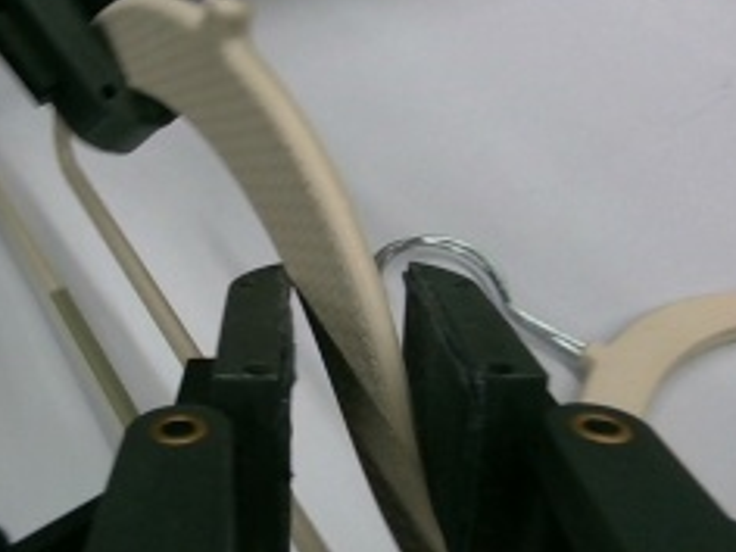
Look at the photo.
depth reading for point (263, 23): 0.360m
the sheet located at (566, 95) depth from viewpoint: 0.338m
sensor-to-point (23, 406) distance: 0.202m
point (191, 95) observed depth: 0.107m
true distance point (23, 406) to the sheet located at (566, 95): 0.276m
